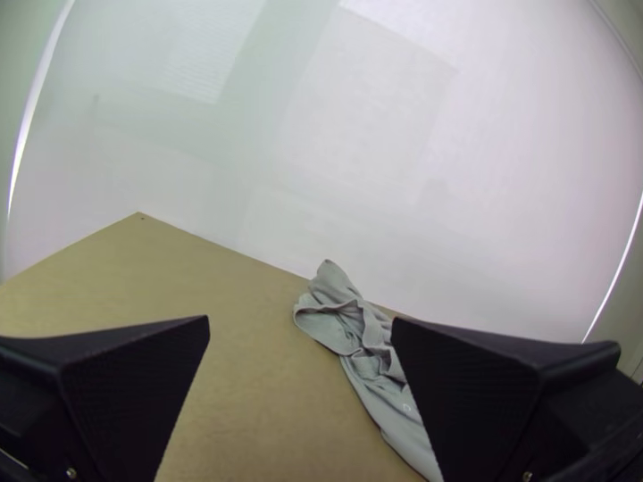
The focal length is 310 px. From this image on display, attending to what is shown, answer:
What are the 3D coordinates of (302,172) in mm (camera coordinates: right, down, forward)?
(-33, -122, 541)

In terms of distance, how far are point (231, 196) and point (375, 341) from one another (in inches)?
13.79

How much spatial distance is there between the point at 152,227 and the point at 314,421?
418 mm

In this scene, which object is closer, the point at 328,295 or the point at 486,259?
the point at 328,295

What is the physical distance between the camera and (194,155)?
50.5 centimetres

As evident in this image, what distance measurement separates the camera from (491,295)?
0.669 m

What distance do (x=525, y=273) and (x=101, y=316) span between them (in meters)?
0.862

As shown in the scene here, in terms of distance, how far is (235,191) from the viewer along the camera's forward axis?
0.534m

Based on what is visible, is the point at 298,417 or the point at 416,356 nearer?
the point at 416,356

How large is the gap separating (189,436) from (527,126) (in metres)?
0.813

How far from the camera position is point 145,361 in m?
0.061

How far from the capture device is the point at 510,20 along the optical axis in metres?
0.488

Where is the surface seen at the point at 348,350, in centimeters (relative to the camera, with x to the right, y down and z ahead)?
(3.5, 13.4, 36.3)

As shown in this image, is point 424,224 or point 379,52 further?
point 424,224

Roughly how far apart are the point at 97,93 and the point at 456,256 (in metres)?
0.823

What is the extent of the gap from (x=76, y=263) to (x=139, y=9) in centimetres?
51.2

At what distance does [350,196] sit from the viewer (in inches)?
22.21

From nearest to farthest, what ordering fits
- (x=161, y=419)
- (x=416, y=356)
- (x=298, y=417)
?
(x=161, y=419) < (x=416, y=356) < (x=298, y=417)

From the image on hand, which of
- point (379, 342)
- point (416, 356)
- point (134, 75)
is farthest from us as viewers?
point (134, 75)

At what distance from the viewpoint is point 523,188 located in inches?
23.97

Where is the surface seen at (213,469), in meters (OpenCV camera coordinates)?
(-0.071, 0.159, 0.161)

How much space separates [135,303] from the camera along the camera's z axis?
0.940 ft

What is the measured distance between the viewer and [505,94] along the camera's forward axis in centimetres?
54.3
